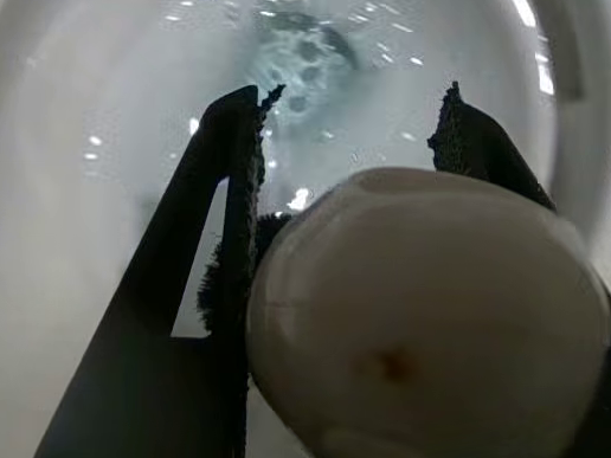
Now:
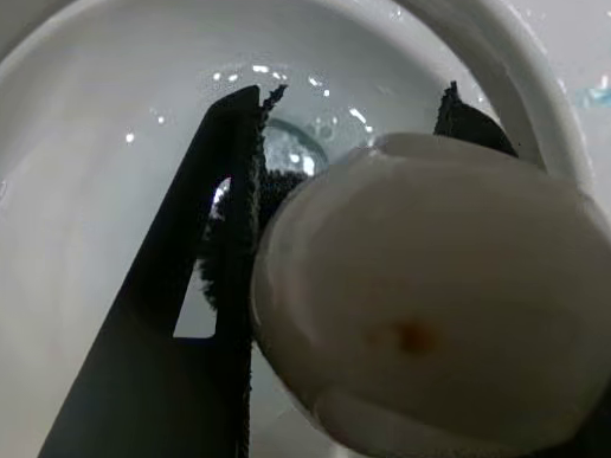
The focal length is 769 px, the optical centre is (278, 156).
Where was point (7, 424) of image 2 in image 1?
[18, 259]
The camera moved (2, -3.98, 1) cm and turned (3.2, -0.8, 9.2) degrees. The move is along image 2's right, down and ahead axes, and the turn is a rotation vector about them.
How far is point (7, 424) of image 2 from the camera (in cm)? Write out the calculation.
Same point in image 1: (18, 259)
Lens distortion: small
With the camera's turn undone = (18, 259) rotated by (-3.2, 0.8, -9.2) degrees = (51, 342)
Shift in y = 342 − 424 = -82 px
Pixels from centre = 342 − 156 = 186 px
Depth = (focal length × move down − pixels from centre × move ahead) ÷ shift = (769 × (-3.98) − 186 × 1) ÷ (-82) = (-3060.62 − 186) ÷ (-82) = -3246.62 ÷ (-82) = 39.6 cm
